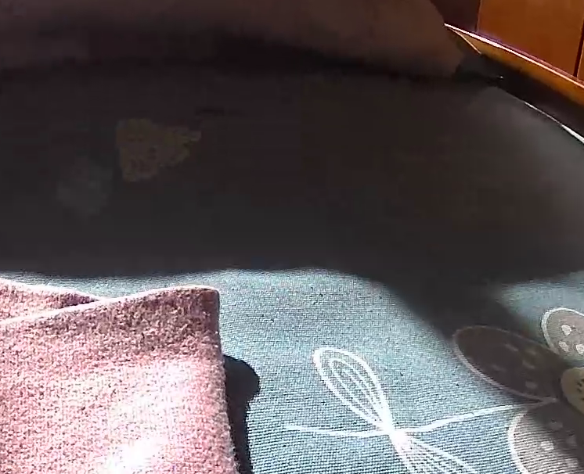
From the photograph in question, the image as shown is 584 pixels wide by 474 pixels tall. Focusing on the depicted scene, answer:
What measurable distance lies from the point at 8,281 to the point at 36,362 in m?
0.071

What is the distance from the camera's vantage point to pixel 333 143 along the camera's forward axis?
509mm

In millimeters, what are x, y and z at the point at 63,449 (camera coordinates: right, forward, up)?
(-78, 181, -72)

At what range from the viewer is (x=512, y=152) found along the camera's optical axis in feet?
1.852

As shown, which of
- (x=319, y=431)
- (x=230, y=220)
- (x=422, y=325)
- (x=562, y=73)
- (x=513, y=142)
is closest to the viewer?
(x=319, y=431)

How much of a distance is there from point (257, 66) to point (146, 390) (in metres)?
0.601

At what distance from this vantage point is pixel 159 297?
0.838 feet

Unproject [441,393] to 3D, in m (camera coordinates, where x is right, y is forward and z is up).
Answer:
(0.070, 0.254, -0.067)

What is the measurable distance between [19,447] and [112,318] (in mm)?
75

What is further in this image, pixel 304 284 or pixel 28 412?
pixel 304 284

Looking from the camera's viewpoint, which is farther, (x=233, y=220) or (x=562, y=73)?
(x=562, y=73)

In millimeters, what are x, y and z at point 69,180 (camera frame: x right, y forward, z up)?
(-158, 402, 45)

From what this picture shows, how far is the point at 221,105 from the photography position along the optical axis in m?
0.579

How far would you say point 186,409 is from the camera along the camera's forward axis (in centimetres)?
20.2

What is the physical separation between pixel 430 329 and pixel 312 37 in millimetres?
541

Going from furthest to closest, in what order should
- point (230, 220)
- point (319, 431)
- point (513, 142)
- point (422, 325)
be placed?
1. point (513, 142)
2. point (230, 220)
3. point (422, 325)
4. point (319, 431)

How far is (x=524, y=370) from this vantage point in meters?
0.277

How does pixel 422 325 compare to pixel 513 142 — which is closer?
pixel 422 325

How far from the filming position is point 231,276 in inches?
12.23

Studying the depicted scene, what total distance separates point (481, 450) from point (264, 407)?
0.094 m

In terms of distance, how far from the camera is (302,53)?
2.467 ft

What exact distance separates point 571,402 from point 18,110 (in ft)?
1.811

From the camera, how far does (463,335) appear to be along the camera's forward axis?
0.965 feet
